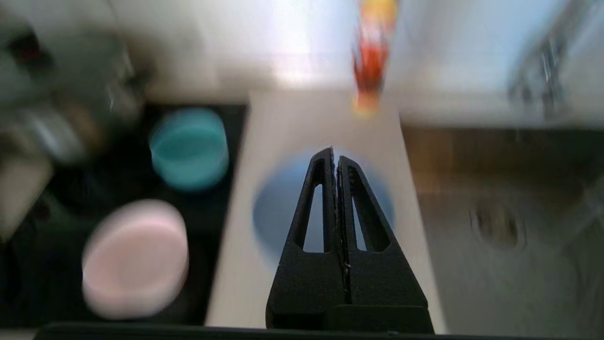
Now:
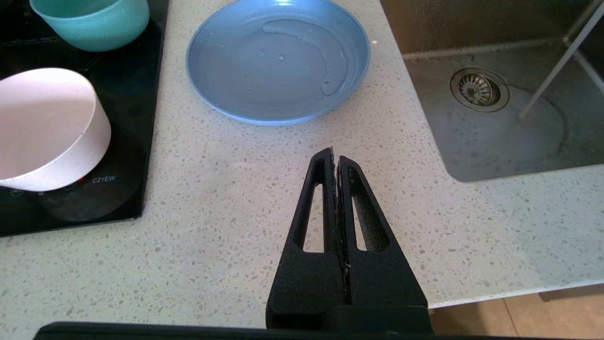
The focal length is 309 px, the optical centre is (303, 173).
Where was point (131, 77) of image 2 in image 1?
[207, 214]
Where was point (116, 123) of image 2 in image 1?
[191, 255]
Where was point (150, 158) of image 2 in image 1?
[213, 292]
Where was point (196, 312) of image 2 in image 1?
out of view
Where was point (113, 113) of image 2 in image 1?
[190, 245]
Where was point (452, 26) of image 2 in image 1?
[475, 172]
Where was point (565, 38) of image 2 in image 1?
[583, 192]
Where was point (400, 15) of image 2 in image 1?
[428, 162]
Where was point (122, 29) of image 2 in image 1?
[208, 180]
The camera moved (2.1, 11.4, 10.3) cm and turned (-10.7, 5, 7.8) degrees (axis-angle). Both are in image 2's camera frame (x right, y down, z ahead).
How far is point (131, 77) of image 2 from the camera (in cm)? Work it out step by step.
In image 1: (207, 214)
Lens distortion: small
Corrected for the turn = (207, 214) rotated by (10.7, -5, -7.8) degrees = (181, 171)
Shift in y = 171 - 77 = 94 px
Pixels from centre = 171 - 173 = -2 px
Depth = (focal length · move down - pixels from centre · move ahead) / shift = (309 · 11.4 - (-2) · 10.3) / 94 = (3522.6 - (-20.6)) / 94 = 3543.2 / 94 = 37.7 cm
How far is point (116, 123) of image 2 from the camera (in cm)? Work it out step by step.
In image 1: (191, 255)
Lens distortion: small
Corrected for the turn = (191, 255) rotated by (10.7, -5, -7.8) degrees = (173, 213)
Shift in y = 213 - 123 = 90 px
Pixels from centre = 213 - 173 = 40 px
Depth = (focal length · move down - pixels from centre · move ahead) / shift = (309 · 11.4 - 40 · 10.3) / 90 = (3522.6 - 412) / 90 = 3110.6 / 90 = 34.6 cm
